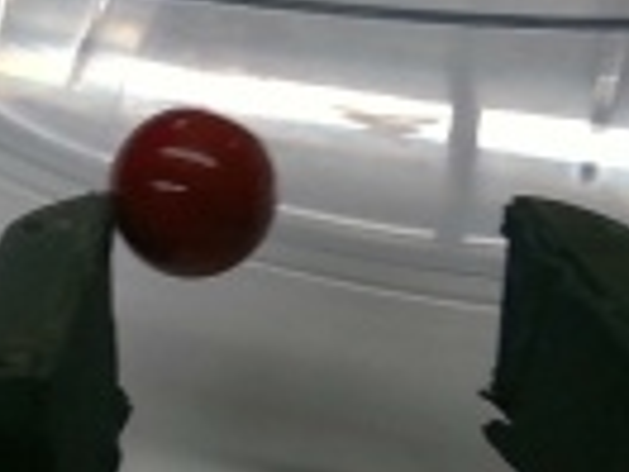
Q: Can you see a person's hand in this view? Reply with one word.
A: No
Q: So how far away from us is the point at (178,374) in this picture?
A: 5.2 inches
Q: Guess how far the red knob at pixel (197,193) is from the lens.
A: 3.5 inches
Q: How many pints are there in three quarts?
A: There are six pints in three quarts.
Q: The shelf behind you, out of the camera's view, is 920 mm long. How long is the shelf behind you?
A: The shelf behind me is 920 mm long.
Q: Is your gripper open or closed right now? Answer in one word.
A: Open
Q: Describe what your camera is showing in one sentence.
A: A shiny, round red object sits near the tip of the left one of two dark gripper fingers, with a pale, glossy, curved surface behind them.
